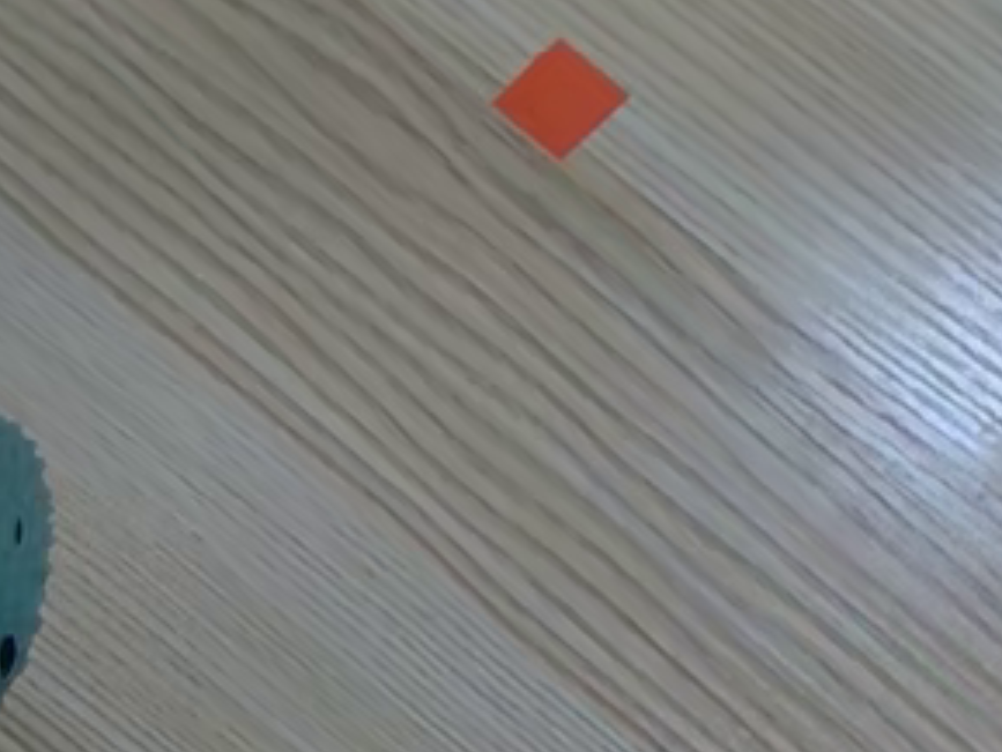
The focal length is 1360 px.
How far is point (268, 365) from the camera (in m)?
0.257
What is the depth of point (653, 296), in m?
0.265
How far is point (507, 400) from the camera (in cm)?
25.9
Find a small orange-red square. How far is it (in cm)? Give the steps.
Pixel: (563, 95)
Endpoints: (527, 135), (595, 66)
Size in pixels = sqrt((595 - 527)**2 + (135 - 66)**2) = 97 px
Actual size ~ 2.0 cm
Distance from the camera = focal length * actual size / size in pixels = 1360 * 2.0 / 97 = 28.0 cm
